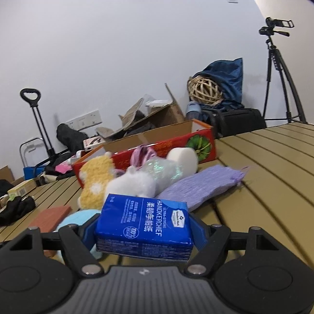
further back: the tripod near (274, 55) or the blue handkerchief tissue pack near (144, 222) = the tripod
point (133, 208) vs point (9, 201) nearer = point (133, 208)
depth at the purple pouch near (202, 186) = 22.0 cm
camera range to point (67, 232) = 7.9 cm
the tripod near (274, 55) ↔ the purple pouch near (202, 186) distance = 101.3 cm
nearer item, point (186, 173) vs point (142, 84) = point (186, 173)
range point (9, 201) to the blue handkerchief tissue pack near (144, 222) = 47.4 cm
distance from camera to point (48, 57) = 100.0 cm
